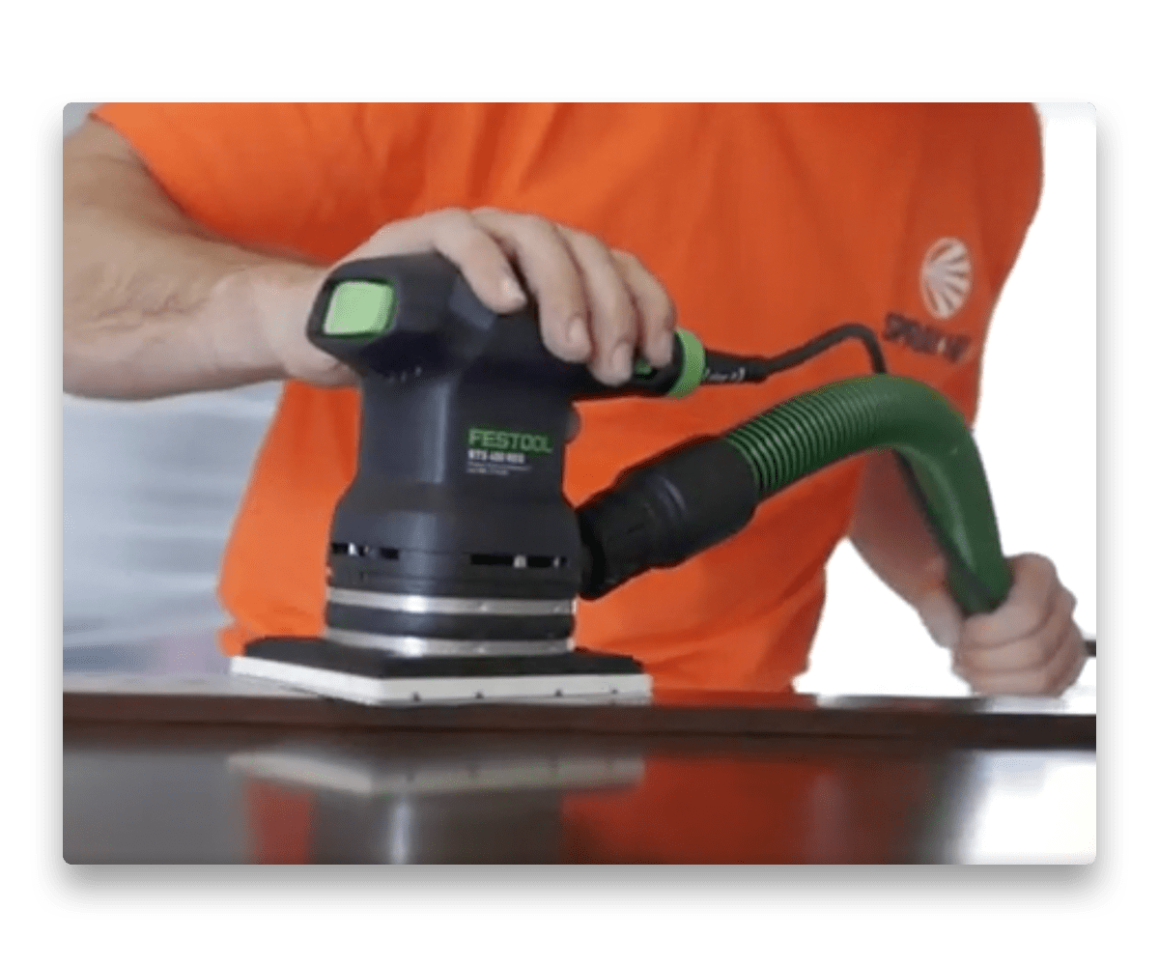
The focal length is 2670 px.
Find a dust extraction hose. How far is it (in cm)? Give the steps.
Pixel: (789, 455)
Edge pixels: (578, 510), (980, 465)
Apparent span = √((980 − 578)² + (510 − 465)²) = 405 px
Real span ≈ 15.1 cm
Depth = focal length × real span / apparent span = 2670 × 15.1 / 405 = 99.5 cm
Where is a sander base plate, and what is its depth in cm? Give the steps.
Pixel: (438, 672)
Edge pixels: (233, 666), (650, 683)
Apparent span = √((650 − 233)² + (683 − 666)²) = 417 px
Real span ≈ 14.2 cm
Depth = focal length × real span / apparent span = 2670 × 14.2 / 417 = 90.9 cm
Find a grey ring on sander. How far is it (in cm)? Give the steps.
Pixel: (447, 646)
Edge pixels: (326, 639), (573, 648)
Apparent span = √((573 − 326)² + (648 − 639)²) = 247 px
Real span ≈ 8.3 cm
Depth = focal length × real span / apparent span = 2670 × 8.3 / 247 = 89.7 cm
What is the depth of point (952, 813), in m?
0.845
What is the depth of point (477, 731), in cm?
91.6
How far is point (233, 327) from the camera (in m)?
0.971
